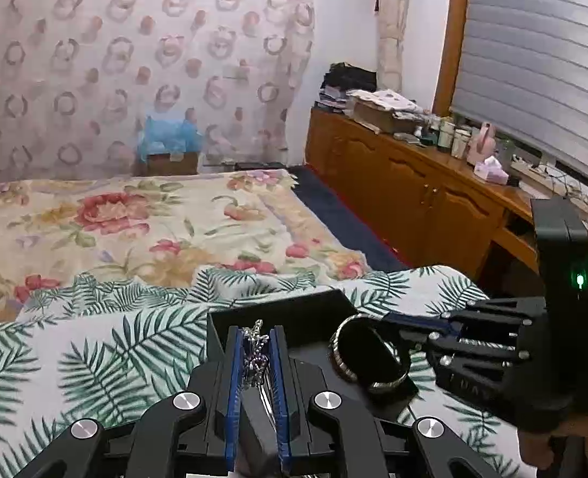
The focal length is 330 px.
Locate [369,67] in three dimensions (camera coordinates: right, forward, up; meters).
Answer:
(0.581, 2.172, 1.256)

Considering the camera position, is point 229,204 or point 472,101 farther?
point 472,101

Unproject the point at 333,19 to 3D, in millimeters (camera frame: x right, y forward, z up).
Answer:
(318, 1935, 1516)

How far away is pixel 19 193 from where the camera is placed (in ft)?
3.027

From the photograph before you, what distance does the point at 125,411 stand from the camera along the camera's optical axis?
0.212 meters

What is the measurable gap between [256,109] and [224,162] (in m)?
0.412

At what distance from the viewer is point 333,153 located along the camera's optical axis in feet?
6.900

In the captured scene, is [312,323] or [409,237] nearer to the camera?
[312,323]

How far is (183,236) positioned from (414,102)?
173.8 cm

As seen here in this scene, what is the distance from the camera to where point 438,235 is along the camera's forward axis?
1466 millimetres

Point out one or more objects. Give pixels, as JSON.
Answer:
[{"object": "silver chain necklace", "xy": [256, 352]}]

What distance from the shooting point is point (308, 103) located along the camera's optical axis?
2.215m

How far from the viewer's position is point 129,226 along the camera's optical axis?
37.45 inches

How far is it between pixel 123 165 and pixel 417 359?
78.14 inches

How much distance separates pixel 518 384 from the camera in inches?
5.06

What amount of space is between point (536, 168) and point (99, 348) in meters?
1.869

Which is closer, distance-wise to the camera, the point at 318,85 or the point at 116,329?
the point at 116,329

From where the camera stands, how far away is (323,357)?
29.3cm
